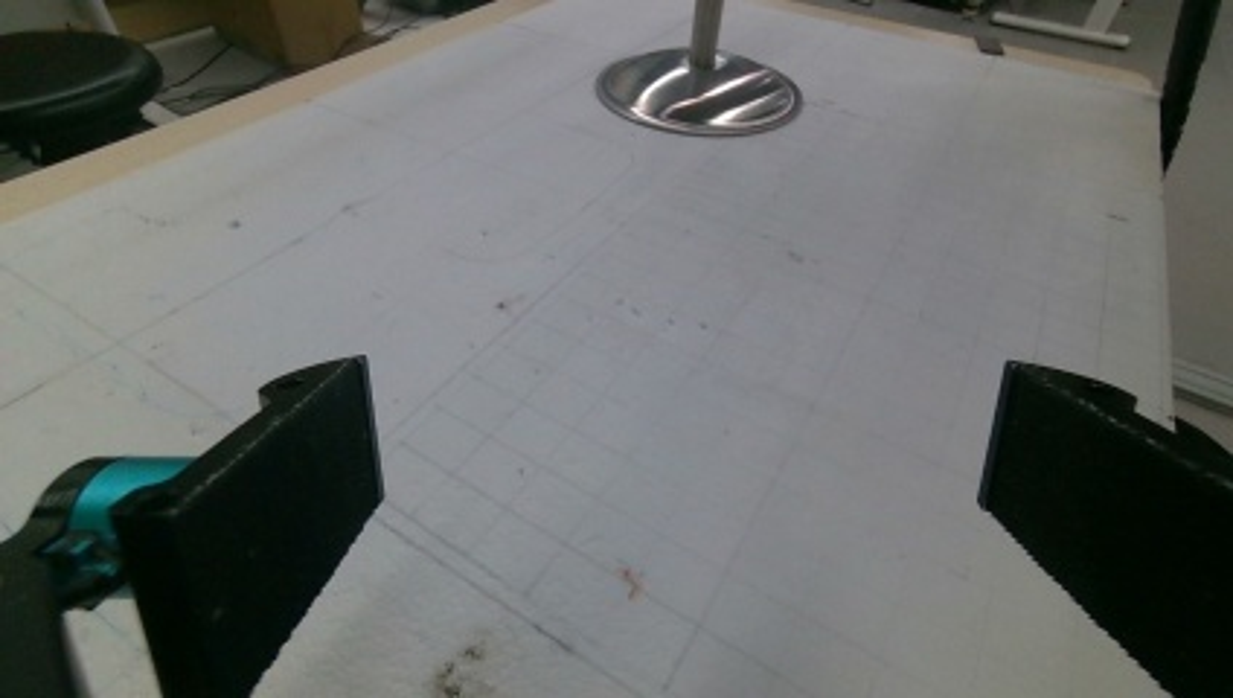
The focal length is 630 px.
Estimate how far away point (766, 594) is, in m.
0.191
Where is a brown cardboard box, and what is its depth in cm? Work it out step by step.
Location: (298, 33)
Opposite edges: (222, 33), (359, 33)
Size in the image = 359 - 222 = 137 px
Physical size ~ 42.8 cm
Depth = focal length * physical size / size in the image = 630 * 42.8 / 137 = 196.8 cm
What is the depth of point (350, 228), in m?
0.320
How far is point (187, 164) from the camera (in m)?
0.361
